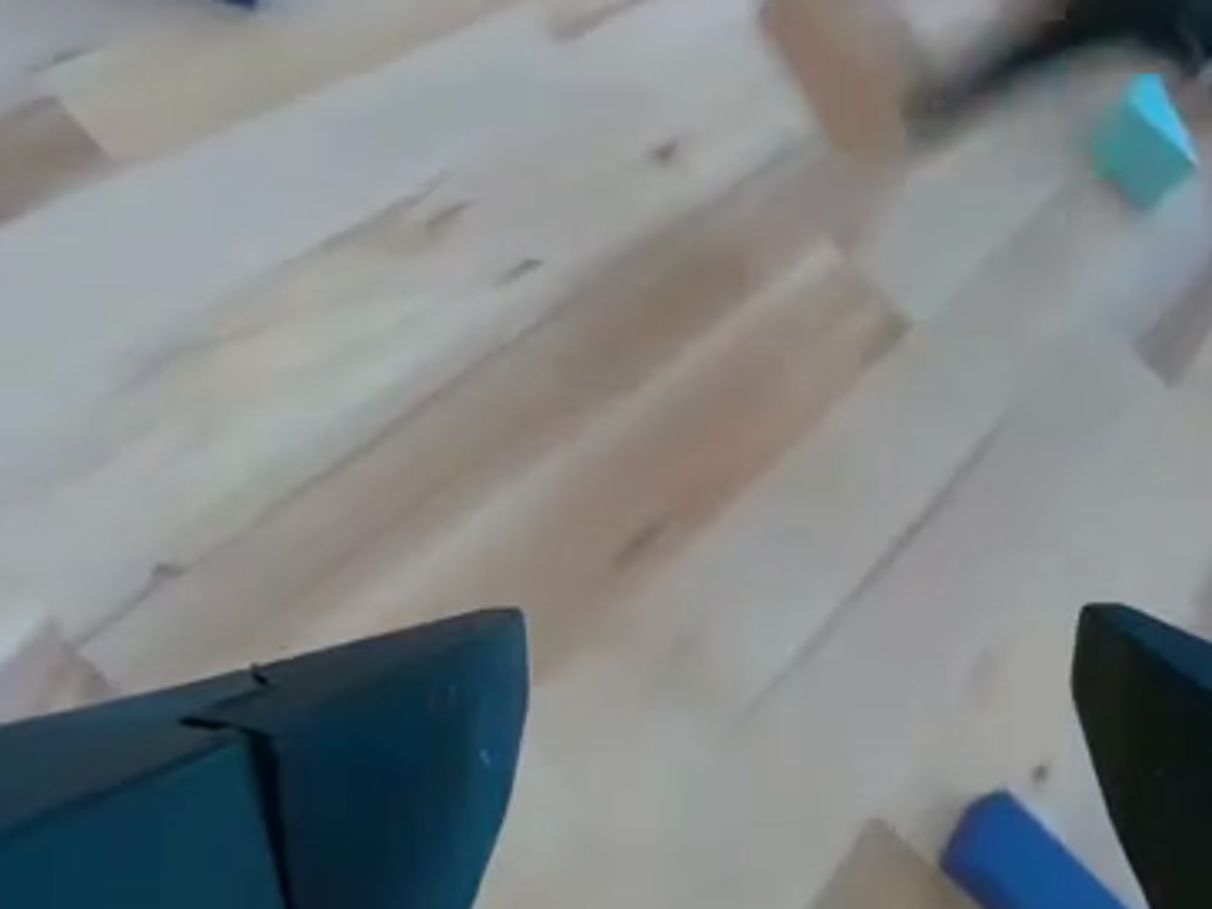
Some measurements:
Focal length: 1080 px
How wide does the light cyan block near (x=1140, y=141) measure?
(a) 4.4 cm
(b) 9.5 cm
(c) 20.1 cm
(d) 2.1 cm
a
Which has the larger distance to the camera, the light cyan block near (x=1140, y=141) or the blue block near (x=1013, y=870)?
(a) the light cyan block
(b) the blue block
a
